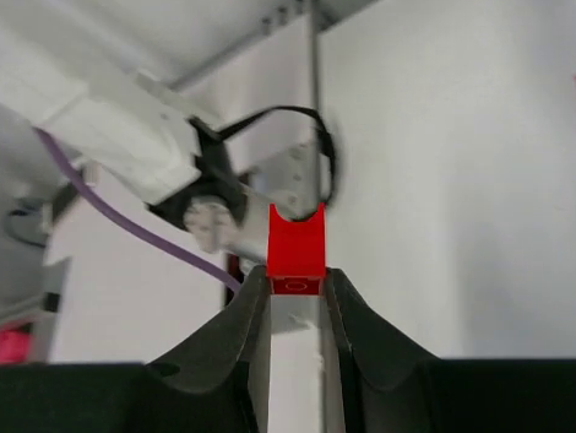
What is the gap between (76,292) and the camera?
2.492 feet

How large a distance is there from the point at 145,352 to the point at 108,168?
31.5 centimetres

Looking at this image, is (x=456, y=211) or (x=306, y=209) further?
(x=306, y=209)

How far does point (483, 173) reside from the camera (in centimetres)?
38.6

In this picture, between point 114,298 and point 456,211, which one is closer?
point 456,211

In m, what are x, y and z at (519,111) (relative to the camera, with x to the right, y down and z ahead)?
(0.188, -0.086, 0.383)

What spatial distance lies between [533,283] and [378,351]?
296mm

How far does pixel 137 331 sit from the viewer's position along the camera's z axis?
0.619 metres

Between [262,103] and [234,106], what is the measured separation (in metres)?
0.055

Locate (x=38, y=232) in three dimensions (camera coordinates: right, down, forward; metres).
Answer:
(-0.630, 0.040, 1.238)

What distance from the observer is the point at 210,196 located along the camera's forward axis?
0.388 meters

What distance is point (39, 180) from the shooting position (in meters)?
1.120

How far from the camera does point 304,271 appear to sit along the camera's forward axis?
12.7 cm

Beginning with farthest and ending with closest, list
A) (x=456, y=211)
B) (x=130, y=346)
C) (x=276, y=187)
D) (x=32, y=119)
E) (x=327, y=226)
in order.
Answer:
(x=130, y=346)
(x=276, y=187)
(x=327, y=226)
(x=456, y=211)
(x=32, y=119)

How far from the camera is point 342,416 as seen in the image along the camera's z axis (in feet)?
0.221

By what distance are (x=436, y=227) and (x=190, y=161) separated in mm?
206

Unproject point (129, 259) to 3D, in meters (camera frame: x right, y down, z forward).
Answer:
(-0.224, 0.061, 0.690)

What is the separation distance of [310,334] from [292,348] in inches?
0.96

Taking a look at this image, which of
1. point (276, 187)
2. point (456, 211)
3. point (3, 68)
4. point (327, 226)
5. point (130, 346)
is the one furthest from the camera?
point (130, 346)

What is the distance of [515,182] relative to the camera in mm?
366

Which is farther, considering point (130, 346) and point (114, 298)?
point (114, 298)

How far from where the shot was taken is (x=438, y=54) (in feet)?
1.502

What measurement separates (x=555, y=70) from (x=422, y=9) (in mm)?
171
